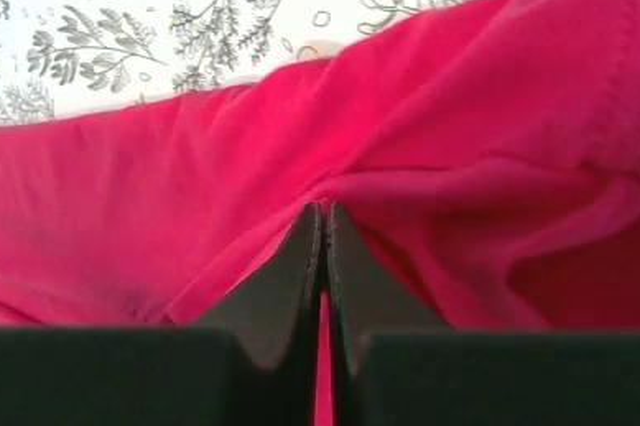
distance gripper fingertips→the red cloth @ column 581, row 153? ~0.057 metres.
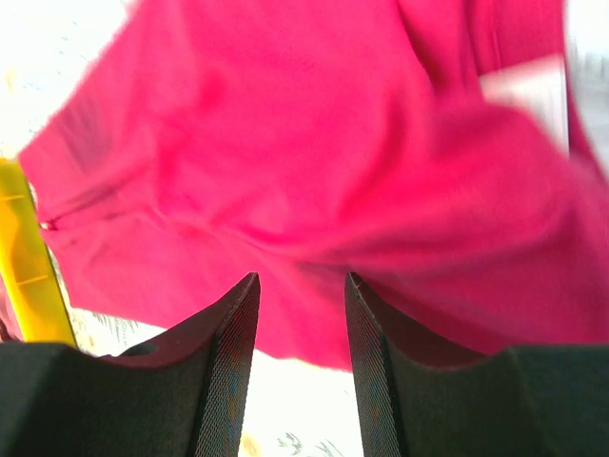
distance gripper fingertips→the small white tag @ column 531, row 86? ~0.099 metres.
